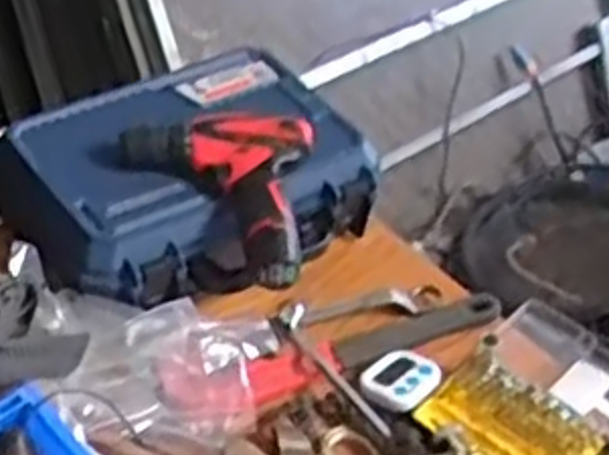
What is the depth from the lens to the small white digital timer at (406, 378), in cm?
107.6
